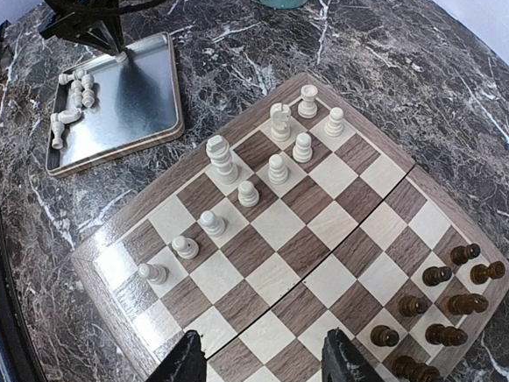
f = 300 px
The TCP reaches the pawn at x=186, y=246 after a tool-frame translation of 5.4 cm left, 3.3 cm down and 10.3 cm forward.
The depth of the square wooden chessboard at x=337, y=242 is 22.0 cm.
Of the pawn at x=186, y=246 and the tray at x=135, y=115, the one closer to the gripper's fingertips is the pawn.
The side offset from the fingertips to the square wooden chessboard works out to 5.6 cm right.
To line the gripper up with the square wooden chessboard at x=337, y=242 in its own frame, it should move 5.6 cm right and 4.2 cm down.
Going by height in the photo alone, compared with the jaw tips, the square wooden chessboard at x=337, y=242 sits higher.
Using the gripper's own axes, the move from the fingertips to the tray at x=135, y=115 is 14.3 cm left, 3.3 cm up and 25.1 cm forward.
